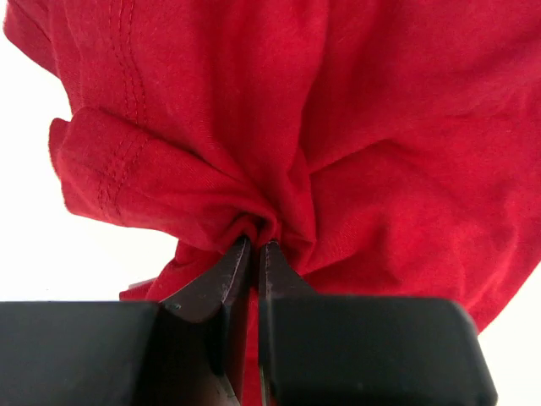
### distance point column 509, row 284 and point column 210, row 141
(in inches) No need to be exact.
The distance is about 7in.

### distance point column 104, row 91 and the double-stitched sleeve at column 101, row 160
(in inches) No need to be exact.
The distance is about 1in.

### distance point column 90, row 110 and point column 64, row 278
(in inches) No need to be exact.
The distance is about 4in.

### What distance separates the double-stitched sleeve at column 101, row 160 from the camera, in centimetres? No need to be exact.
Around 11cm.

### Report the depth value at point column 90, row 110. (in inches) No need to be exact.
5in.

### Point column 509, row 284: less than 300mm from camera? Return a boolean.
True

